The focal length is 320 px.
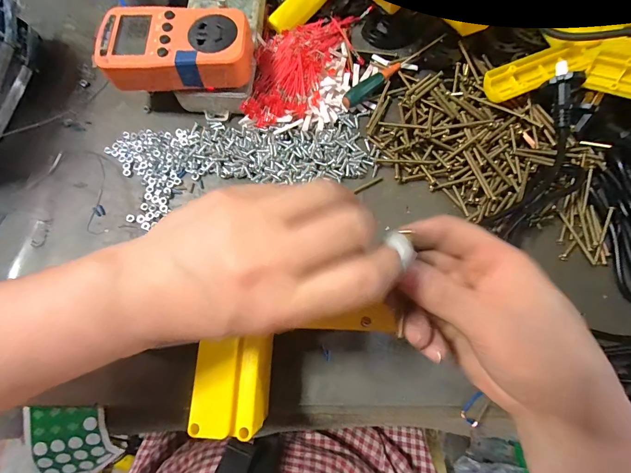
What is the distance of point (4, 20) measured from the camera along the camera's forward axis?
0.291 m

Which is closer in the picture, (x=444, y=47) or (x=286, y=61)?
(x=286, y=61)

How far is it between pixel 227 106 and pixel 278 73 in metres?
0.059

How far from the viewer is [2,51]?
11.44 inches

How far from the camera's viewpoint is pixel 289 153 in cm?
30.9

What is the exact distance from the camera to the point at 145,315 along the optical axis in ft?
0.458

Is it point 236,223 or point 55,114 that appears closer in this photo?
point 236,223

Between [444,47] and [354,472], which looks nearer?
[354,472]

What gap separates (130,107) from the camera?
0.321 meters

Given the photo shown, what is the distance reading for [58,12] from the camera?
365 mm

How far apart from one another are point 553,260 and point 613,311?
0.065 metres

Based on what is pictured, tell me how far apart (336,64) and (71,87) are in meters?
0.273

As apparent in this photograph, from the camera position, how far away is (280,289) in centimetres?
12.1

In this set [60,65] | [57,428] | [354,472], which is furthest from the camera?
[60,65]

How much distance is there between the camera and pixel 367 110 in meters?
0.330

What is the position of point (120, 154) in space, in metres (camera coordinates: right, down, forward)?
(-0.190, -0.080, 0.308)

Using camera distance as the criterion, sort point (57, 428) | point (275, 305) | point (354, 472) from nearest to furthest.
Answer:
point (275, 305) < point (57, 428) < point (354, 472)

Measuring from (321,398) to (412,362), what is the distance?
80mm

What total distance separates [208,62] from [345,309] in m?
0.245

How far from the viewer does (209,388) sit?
0.682 ft

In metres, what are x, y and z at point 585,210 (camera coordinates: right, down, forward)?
(0.254, -0.024, 0.298)

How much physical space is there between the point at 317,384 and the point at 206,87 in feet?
0.912

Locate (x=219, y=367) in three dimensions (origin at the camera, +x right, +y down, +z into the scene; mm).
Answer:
(-64, 88, 211)
